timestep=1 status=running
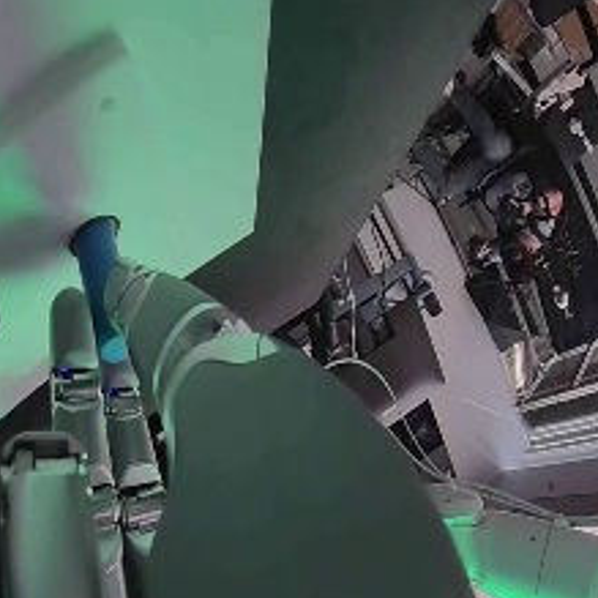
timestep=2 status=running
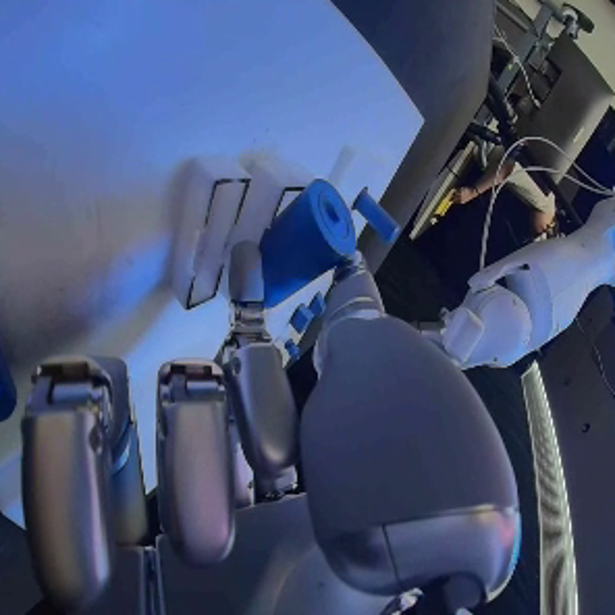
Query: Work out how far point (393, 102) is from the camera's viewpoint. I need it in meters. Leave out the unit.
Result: 0.184
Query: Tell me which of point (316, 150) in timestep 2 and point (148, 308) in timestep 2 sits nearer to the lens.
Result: point (148, 308) in timestep 2
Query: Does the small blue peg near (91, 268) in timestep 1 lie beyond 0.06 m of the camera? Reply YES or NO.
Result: YES
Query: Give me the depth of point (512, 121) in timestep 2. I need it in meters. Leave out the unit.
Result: 0.574
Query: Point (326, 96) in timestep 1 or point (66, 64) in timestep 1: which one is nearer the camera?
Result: point (66, 64) in timestep 1
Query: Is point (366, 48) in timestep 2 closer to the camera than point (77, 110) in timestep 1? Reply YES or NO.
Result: NO
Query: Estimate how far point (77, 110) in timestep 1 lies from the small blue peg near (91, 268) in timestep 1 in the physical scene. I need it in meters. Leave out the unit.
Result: 0.051
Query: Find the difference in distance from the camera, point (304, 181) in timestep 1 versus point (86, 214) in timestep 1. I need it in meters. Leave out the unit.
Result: 0.127
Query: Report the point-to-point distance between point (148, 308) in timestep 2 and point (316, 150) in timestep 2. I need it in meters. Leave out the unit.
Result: 0.107
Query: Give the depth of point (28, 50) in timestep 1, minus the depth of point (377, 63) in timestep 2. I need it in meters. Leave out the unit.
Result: -0.072
